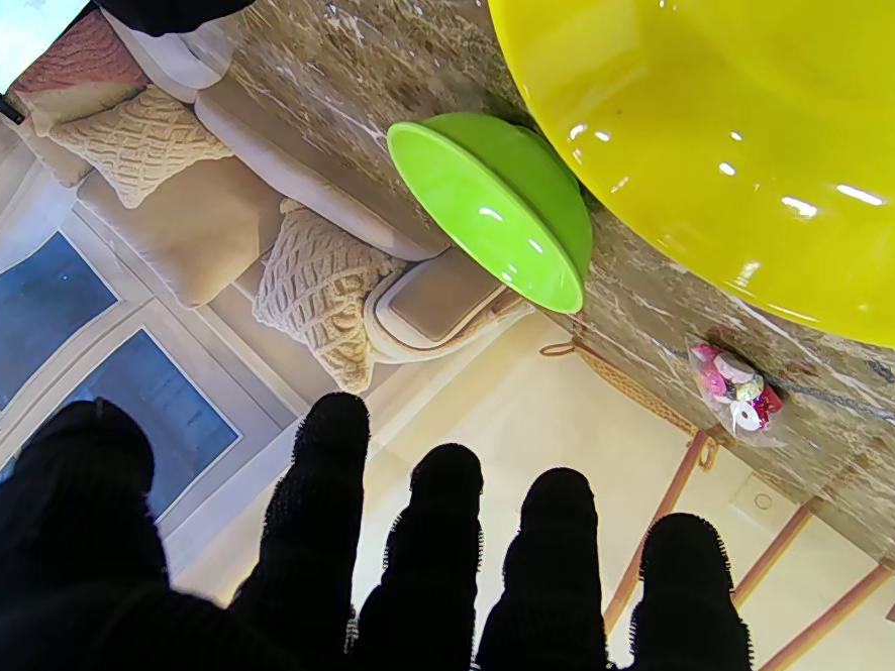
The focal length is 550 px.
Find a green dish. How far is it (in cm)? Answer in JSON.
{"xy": [488, 178], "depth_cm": 24.9}
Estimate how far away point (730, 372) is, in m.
0.316
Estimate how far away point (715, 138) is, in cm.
15.8
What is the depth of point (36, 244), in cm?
80.8
